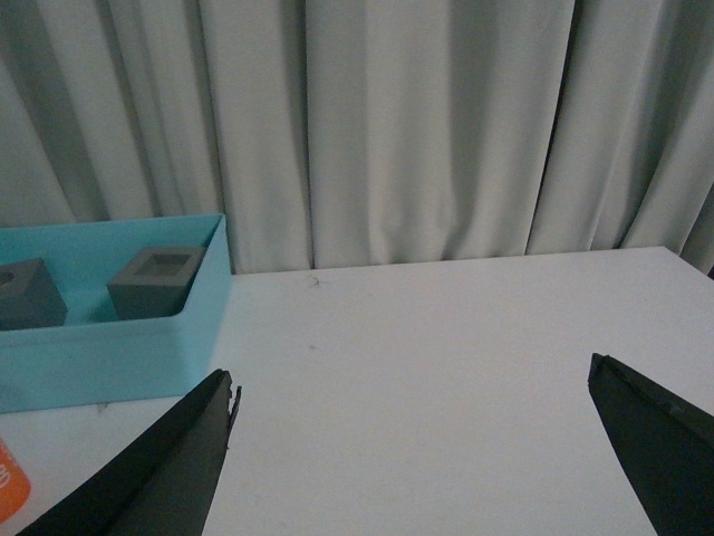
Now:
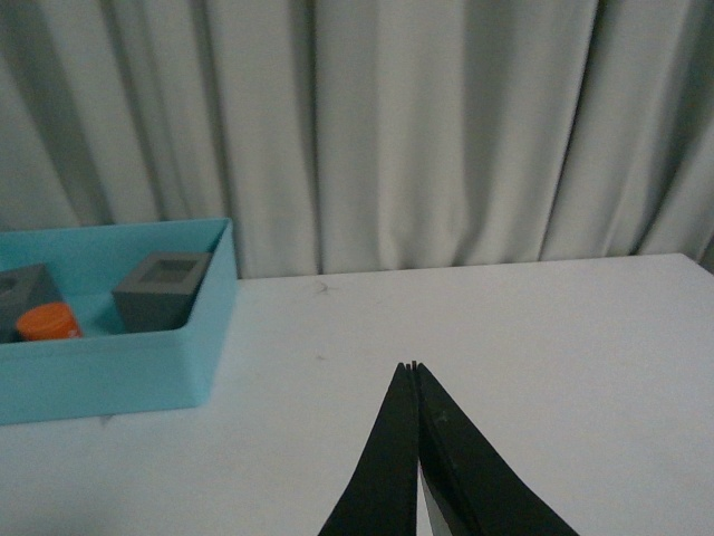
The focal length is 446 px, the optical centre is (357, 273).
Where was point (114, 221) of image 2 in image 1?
[110, 219]
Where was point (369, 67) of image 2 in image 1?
[358, 66]
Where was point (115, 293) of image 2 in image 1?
[110, 285]
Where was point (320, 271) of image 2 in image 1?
[313, 266]
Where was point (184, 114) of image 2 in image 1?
[178, 111]
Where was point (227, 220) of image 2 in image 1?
[220, 216]
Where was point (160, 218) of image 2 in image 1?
[155, 215]
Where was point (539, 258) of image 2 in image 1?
[526, 252]
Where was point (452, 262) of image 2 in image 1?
[442, 257]
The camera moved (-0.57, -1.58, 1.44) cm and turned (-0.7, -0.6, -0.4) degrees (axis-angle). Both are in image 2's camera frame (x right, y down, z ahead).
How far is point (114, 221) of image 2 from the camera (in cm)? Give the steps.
Match in image 1: (110, 219)
Lens distortion: small
With the camera's turn undone = (110, 219) rotated by (0.7, 0.6, 0.4) degrees = (116, 212)
Parallax in y = 212 - 221 = -9 px, too small to triangulate
Depth ~ 57.4 cm
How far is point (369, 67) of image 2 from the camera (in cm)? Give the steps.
Match in image 1: (358, 66)
Lens distortion: small
With the camera's turn undone = (358, 66) rotated by (0.7, 0.6, 0.4) degrees = (364, 59)
Parallax in y = 59 - 67 = -8 px, too small to triangulate
Depth ~ 48.3 cm
